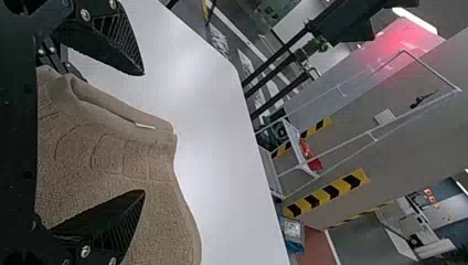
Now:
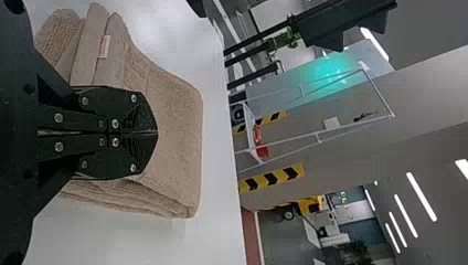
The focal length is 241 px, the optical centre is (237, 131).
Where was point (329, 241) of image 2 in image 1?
[427, 250]
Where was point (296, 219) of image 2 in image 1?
[376, 230]
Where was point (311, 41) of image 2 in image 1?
[336, 40]
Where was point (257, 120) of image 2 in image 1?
[303, 133]
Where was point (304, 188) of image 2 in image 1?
[373, 194]
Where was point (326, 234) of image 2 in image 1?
[420, 243]
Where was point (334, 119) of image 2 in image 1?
[387, 112]
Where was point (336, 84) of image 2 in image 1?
[378, 73]
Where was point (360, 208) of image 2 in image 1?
[457, 204]
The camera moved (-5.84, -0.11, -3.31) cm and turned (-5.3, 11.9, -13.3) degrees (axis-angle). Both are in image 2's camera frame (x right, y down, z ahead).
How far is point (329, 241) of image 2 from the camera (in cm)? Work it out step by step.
Match in image 1: (427, 250)
Lens distortion: small
Corrected for the turn = (427, 250) rotated by (5.3, -11.9, 13.3) degrees = (327, 241)
Shift in x = 327 - 329 = -2 px, too small to triangulate
Estimated depth ≈ 790.9 cm
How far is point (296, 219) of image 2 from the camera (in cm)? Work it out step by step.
Match in image 1: (376, 230)
Lens distortion: small
Corrected for the turn = (376, 230) rotated by (5.3, -11.9, 13.3) degrees = (292, 219)
Shift in x = 292 - 296 = -4 px, too small to triangulate
Estimated depth ≈ 546.2 cm
